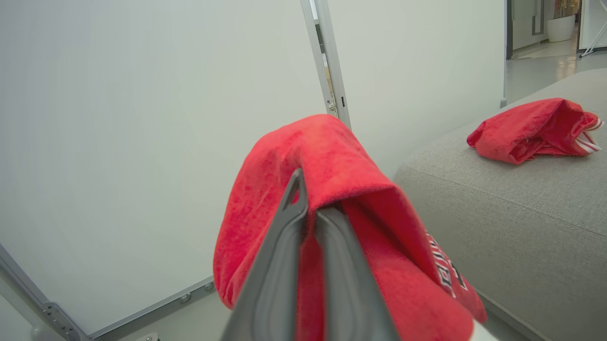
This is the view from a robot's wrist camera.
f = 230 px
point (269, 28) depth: 657 mm
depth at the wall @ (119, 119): 564 mm
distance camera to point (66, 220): 562 mm
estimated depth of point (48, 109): 500 mm
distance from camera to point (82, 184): 561 mm
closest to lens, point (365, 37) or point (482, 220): point (482, 220)
